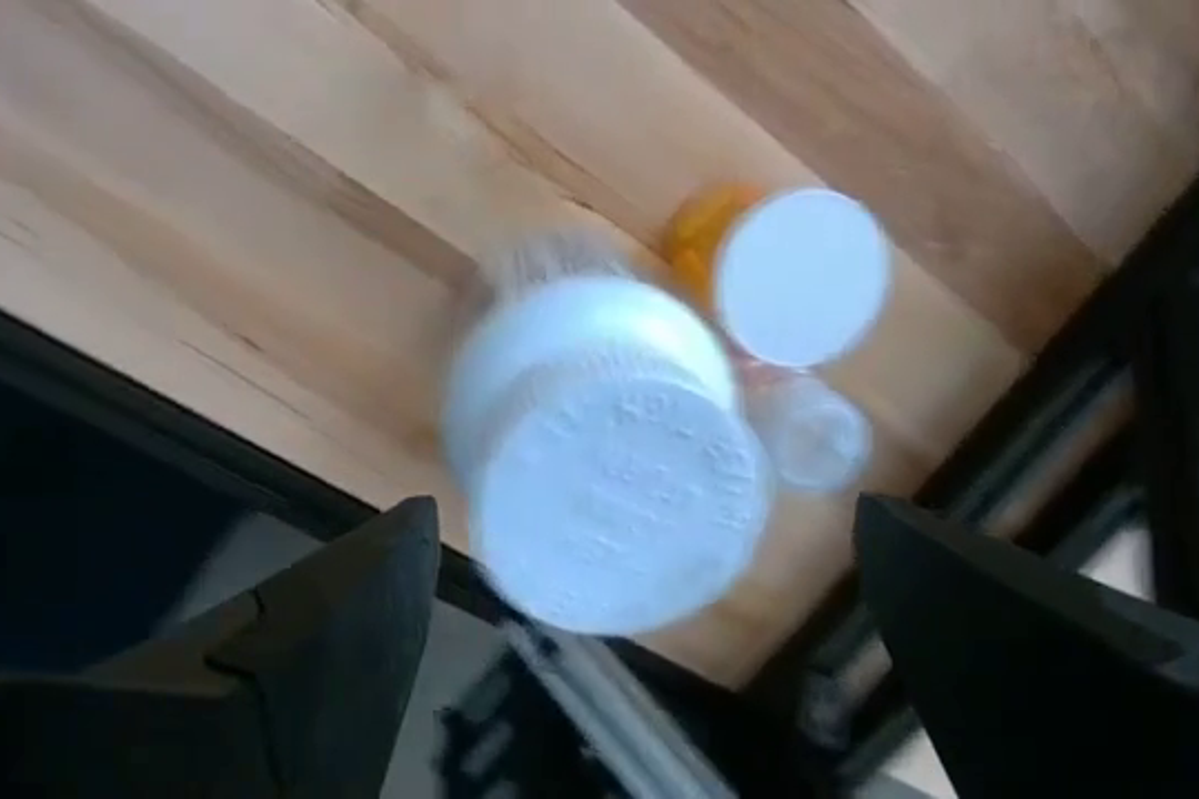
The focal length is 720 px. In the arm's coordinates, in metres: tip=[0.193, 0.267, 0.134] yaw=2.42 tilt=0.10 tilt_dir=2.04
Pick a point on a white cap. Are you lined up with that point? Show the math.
White cap: pixel (804, 254)
Where the gripper would land: (649, 483)
Offset right in the image ≈ 0.050 m
Offset up in the image ≈ 0.024 m
Image right, in the arm's axes = (cos(yaw), sin(yaw)) = (cos(2.42), sin(2.42)) = (-0.751, 0.661)
Image up, in the arm's axes = (-sin(yaw), cos(yaw)) = (-0.661, -0.751)
Move = offset right · image right + offset up · image up = 0.050 · (-0.751, 0.661) + 0.024 · (-0.661, -0.751) = (-0.053, 0.015) m
New position = tip + move = (0.193, 0.267) + (-0.053, 0.015) = (0.140, 0.282) m
Length of the move = √((-0.053)² + 0.015²) = 0.055 m
Lined up (within 0.02 m)? 0.055 ≥ 0.02, so no
